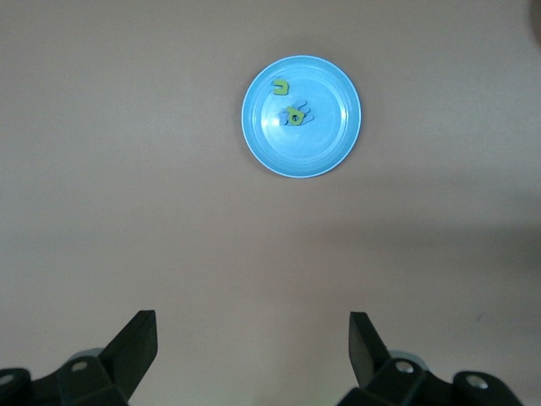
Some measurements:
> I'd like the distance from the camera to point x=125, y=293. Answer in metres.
The range from the camera to point x=125, y=293 is 0.645 m.
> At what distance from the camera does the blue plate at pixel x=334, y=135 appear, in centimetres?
The range from the camera to the blue plate at pixel x=334, y=135 is 56.3 cm.
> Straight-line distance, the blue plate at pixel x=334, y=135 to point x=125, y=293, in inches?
Going straight from the blue plate at pixel x=334, y=135 to point x=125, y=293 covers 19.7 in.
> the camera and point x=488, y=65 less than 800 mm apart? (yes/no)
yes
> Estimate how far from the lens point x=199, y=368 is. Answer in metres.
The z-distance from the camera to point x=199, y=368 is 0.666 m.
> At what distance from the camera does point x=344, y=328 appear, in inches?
The camera sees point x=344, y=328 at a depth of 24.9 in.
